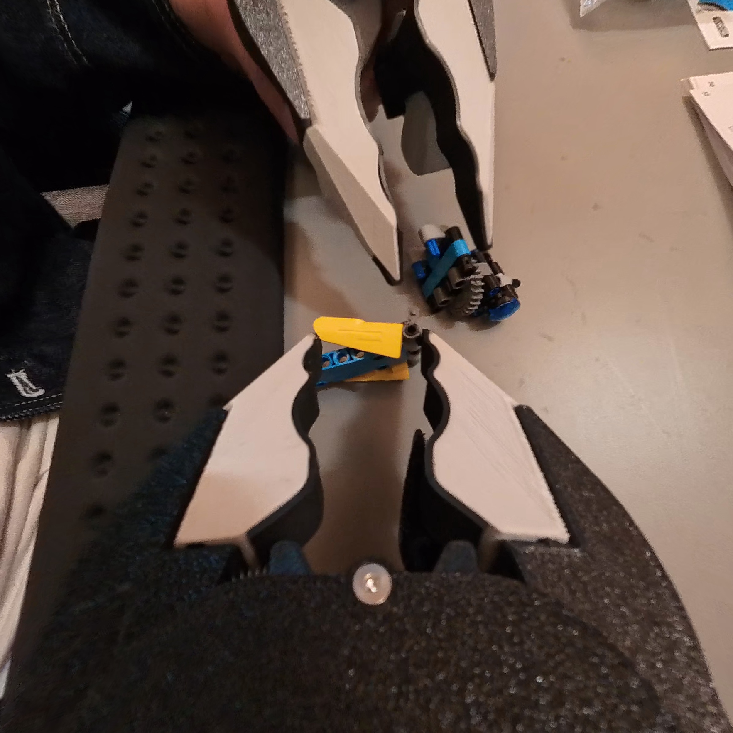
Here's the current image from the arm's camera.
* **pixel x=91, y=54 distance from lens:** 19 centimeters.
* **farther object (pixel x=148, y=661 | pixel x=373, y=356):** Pixel x=373, y=356.
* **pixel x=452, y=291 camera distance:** 17 centimeters.
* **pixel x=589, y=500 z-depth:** 7 centimeters.
